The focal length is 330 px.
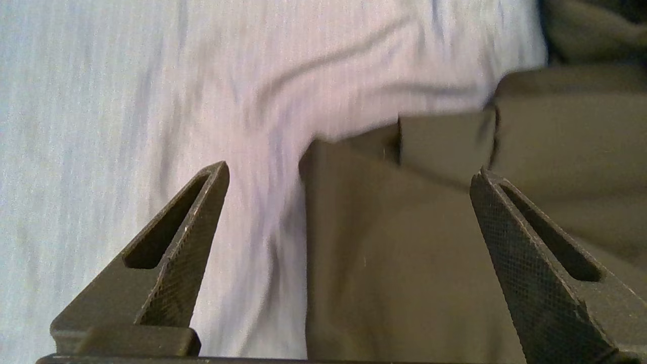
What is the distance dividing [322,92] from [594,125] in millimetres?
212

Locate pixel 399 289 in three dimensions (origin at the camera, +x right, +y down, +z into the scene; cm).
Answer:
(5.0, 6.7, 21.3)

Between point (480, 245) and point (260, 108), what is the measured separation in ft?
0.596

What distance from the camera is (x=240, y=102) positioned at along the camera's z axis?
216 mm

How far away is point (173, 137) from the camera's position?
0.653 ft

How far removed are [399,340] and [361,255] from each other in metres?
0.059

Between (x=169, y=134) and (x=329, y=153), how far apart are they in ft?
0.325

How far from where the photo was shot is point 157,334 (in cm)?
6.3

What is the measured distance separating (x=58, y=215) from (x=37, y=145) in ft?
0.132

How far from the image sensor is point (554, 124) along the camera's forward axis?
24.8 cm

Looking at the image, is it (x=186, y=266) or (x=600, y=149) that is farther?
(x=600, y=149)

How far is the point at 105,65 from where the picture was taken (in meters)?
0.194

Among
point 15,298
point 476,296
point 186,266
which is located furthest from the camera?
point 476,296

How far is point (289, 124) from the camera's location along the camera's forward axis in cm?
22.2

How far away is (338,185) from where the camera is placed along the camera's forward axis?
0.214 meters

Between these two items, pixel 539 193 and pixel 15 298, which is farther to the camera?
pixel 539 193

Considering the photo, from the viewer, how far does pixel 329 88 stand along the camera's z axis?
0.777ft

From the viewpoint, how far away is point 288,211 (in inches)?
8.24

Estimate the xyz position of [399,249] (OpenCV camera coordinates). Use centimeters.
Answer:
(5.0, 4.2, 21.8)

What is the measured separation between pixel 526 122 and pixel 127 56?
0.279 m

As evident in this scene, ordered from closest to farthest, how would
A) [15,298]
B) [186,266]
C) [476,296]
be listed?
1. [186,266]
2. [15,298]
3. [476,296]

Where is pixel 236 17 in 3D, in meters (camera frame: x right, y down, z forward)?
(-0.060, -0.116, 0.225)
